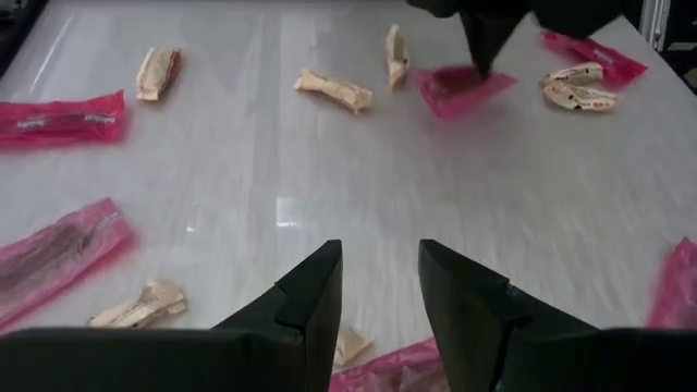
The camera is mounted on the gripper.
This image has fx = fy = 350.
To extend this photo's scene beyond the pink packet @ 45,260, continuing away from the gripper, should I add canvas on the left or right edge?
left

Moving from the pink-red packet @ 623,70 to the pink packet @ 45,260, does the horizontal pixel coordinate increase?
no

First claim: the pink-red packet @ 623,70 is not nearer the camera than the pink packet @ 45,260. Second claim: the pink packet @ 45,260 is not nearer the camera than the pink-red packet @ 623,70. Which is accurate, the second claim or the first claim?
the first claim

